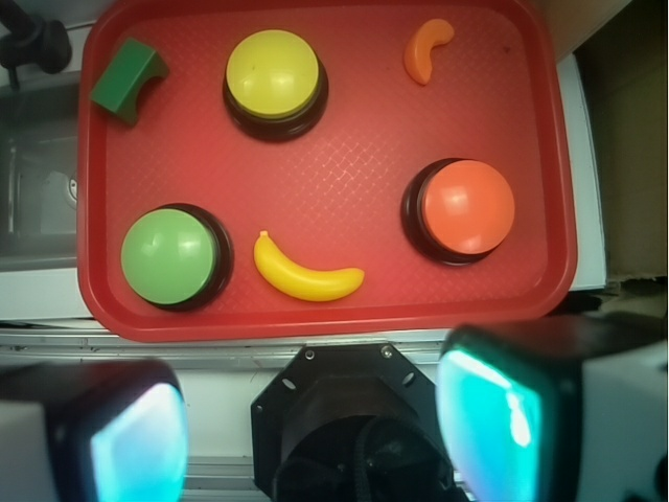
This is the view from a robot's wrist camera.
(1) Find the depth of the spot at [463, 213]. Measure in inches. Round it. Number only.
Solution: 10
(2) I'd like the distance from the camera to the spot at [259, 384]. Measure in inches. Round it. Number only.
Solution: 12
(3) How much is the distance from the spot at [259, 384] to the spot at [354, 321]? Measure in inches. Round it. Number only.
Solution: 4
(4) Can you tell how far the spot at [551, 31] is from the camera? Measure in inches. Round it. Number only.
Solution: 11
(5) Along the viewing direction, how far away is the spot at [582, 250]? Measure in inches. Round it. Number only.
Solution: 12
